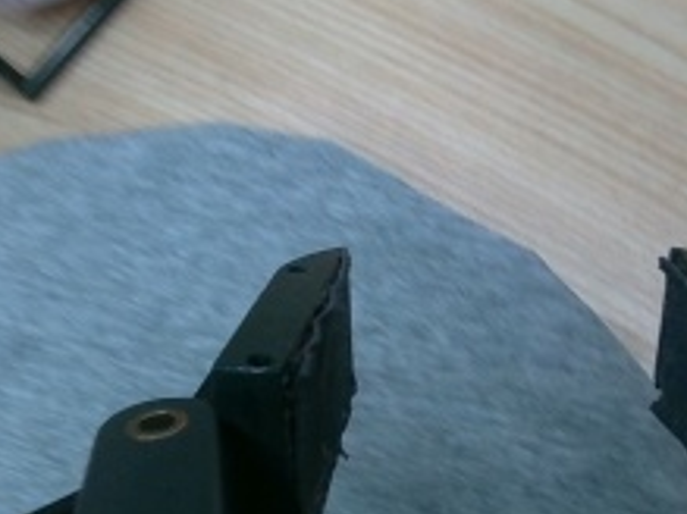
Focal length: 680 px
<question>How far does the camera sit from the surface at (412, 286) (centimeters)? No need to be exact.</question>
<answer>13 cm</answer>
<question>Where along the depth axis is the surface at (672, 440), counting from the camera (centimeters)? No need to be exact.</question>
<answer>11 cm</answer>
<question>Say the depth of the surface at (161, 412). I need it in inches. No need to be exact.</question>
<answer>3 in</answer>
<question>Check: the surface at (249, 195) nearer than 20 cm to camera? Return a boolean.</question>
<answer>true</answer>
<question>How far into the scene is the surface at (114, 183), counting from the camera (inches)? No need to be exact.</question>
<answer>6 in</answer>
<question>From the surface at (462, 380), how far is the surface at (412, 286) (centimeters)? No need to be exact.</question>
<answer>2 cm</answer>
